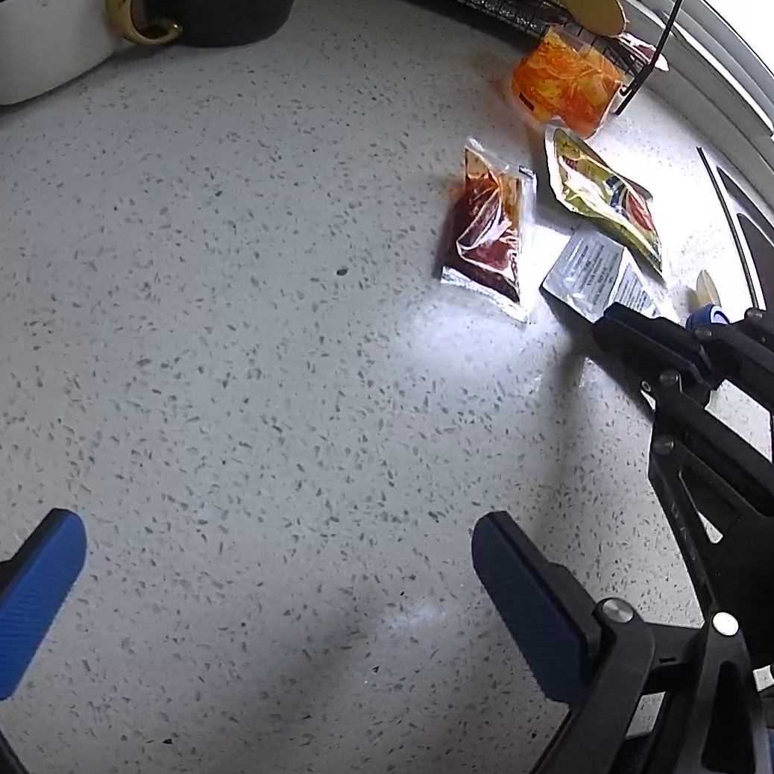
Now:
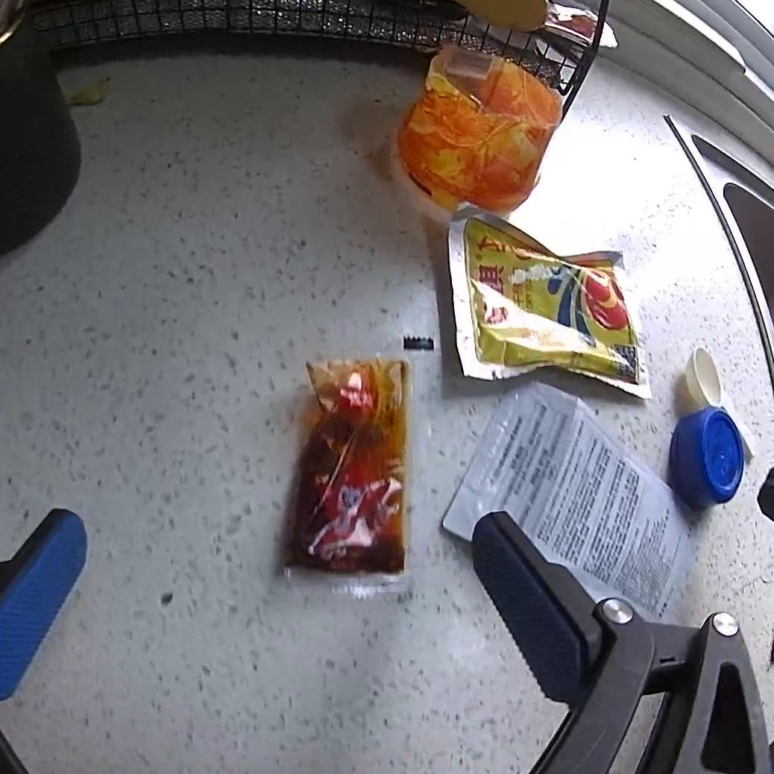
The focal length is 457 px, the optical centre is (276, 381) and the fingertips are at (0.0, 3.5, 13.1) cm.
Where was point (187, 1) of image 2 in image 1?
out of view
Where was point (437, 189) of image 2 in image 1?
[539, 105]
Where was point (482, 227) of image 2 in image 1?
[565, 136]
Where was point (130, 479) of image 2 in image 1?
[323, 188]
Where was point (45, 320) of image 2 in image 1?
[256, 87]
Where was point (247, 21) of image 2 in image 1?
out of view
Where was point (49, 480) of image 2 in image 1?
[248, 175]
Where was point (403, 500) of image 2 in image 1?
[519, 255]
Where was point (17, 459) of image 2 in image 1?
[218, 157]
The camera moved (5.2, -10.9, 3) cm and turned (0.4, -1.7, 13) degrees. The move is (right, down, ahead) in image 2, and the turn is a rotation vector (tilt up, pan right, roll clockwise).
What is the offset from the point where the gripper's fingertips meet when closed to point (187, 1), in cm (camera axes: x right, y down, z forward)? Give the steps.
In image 1: out of view, so can't triangulate
Depth: about 16.7 cm
Right of the camera: about -4.5 cm
Down from the camera: about -19.1 cm
Offset = (right, down, depth) - fingertips = (-4.5, -19.1, 16.7) - (0.0, 3.5, 13.1) = (-4.5, -22.6, 3.6) cm
Would the fingertips close on that exact spot? no
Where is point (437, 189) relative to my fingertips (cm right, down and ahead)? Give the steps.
In image 1: (539, 105)
Lens distortion: too large to triangulate
Depth: about 15.7 cm
Right of the camera: about 6.2 cm
Down from the camera: about -7.4 cm
Offset = (right, down, depth) - fingertips = (6.2, -7.4, 15.7) - (0.0, 3.5, 13.1) = (6.2, -10.9, 2.6) cm
Would the fingertips close on that exact spot? no
